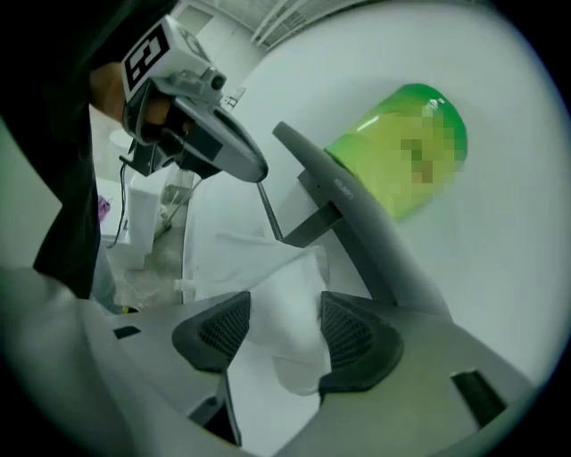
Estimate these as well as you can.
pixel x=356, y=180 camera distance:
7.7cm
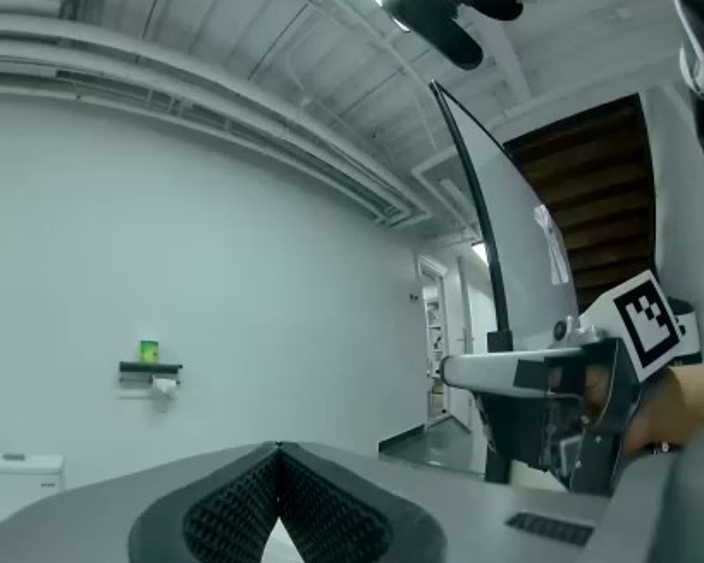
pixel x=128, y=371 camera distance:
86.0cm
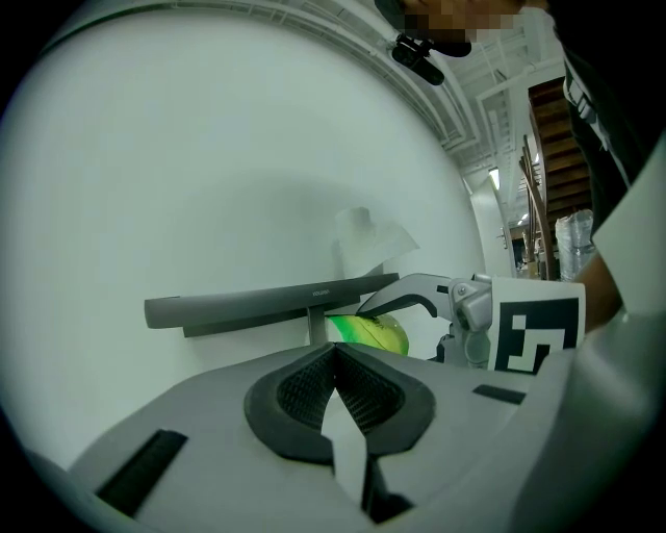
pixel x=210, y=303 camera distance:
9.1cm
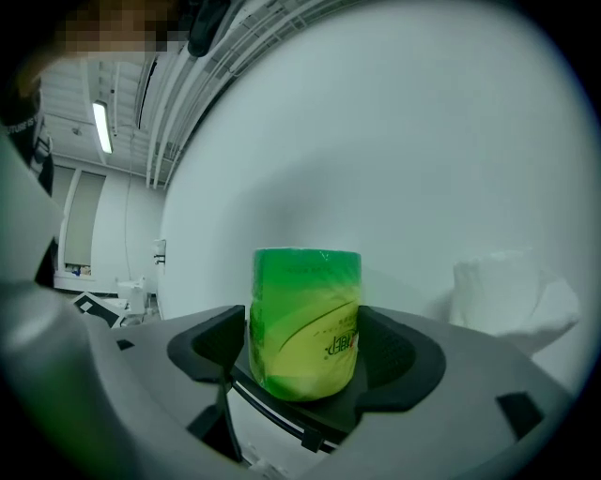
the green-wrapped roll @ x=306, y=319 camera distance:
6.7cm
